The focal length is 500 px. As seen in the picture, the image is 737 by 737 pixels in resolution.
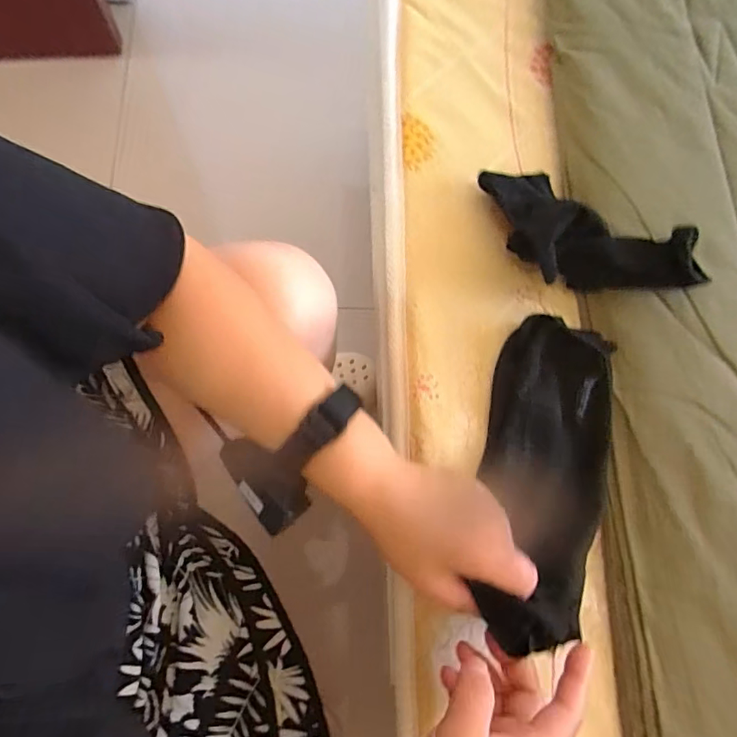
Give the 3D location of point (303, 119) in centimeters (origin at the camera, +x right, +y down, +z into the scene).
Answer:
(-15.1, -58.0, 117.1)

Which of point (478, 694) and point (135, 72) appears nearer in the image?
point (478, 694)

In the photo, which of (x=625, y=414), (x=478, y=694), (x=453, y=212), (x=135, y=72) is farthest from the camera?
(x=135, y=72)

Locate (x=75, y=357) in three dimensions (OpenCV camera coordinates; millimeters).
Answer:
(-166, -6, 285)

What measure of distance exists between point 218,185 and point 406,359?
92.2cm

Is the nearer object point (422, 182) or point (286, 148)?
point (422, 182)

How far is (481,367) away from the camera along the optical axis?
0.436 meters

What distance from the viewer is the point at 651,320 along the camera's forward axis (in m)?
0.434

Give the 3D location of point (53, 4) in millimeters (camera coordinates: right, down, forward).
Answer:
(-565, -652, 900)

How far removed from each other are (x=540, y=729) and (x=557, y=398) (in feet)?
0.756

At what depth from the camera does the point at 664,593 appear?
0.387 m

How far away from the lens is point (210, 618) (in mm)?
426

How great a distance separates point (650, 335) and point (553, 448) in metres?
0.132

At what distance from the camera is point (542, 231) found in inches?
16.46

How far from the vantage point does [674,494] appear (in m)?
0.404

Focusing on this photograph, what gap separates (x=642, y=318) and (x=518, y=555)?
24.2 cm

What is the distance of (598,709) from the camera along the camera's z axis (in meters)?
0.376

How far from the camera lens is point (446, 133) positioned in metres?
0.510

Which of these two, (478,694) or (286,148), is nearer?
(478,694)

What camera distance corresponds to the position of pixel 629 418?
41.8 cm

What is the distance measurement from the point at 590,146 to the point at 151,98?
0.988 meters

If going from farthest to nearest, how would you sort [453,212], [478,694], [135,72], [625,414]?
[135,72]
[453,212]
[625,414]
[478,694]

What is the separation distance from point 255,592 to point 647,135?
1.941 feet
